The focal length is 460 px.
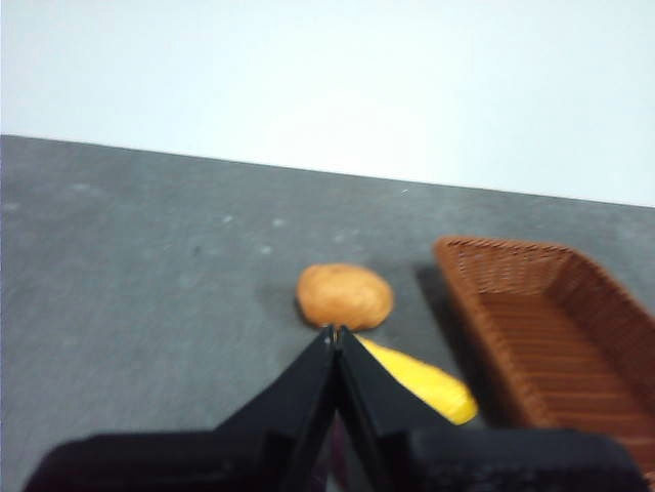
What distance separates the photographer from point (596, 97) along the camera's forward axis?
784mm

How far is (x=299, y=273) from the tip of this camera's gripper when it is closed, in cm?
38.8

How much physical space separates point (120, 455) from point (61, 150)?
0.749 metres

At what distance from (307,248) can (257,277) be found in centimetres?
9.2

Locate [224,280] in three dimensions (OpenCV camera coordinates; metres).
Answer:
(-0.115, 0.035, 0.482)

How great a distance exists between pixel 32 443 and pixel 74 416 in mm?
29

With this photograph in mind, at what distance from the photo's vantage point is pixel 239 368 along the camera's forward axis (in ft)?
1.254

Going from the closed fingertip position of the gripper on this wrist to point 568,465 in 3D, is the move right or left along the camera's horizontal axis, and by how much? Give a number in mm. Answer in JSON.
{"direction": "right", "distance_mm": 26}

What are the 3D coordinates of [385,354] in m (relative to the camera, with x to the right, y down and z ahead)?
(0.040, 0.086, 0.374)

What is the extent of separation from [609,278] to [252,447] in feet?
1.803

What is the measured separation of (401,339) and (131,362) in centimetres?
24.1

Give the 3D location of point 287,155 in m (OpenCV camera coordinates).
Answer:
(-0.081, -0.153, 0.776)

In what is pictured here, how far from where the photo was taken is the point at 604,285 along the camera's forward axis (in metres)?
0.510

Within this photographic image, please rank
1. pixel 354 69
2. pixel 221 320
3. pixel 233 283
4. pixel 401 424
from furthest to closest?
pixel 354 69
pixel 233 283
pixel 221 320
pixel 401 424

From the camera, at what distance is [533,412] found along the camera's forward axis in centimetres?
32.2

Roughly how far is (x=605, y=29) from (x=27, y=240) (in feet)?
2.759

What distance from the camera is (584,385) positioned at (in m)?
0.435

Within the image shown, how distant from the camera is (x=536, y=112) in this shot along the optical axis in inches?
30.97

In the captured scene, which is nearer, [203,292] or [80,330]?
[80,330]

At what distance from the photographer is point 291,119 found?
743mm

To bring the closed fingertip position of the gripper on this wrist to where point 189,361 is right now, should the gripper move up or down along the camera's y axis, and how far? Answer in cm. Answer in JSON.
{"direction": "down", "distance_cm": 6.6}

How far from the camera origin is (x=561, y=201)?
0.877 meters

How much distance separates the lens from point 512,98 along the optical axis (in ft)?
2.518

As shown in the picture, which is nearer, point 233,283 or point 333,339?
point 333,339

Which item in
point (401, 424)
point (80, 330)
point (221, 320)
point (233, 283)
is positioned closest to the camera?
point (401, 424)

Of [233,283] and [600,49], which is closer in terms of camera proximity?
[233,283]

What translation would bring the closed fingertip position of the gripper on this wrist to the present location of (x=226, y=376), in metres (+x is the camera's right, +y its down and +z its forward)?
(-0.087, 0.077, 0.241)
